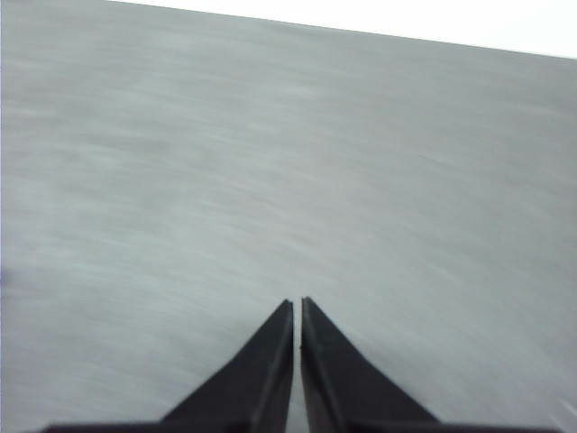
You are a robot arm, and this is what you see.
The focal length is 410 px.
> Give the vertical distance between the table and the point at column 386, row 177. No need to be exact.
Approximately 0.00 meters
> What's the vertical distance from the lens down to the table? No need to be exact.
Approximately 0.27 meters
